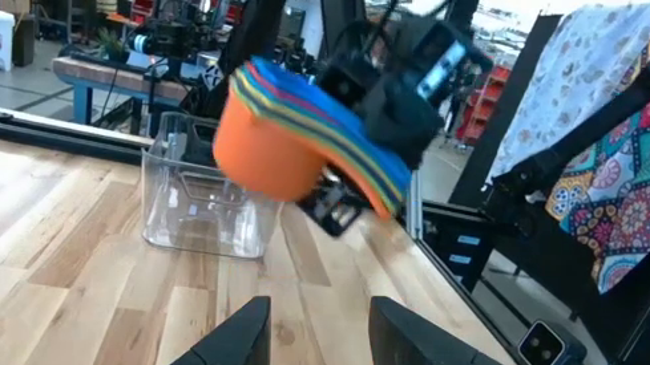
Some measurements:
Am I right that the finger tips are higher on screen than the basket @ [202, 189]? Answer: No.
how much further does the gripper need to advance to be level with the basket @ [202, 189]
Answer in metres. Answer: Around 0.370m to go.
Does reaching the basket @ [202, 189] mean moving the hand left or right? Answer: For the basket @ [202, 189], it's left.
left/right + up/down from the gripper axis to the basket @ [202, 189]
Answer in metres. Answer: Go 0.105m to the left and 0.051m down.
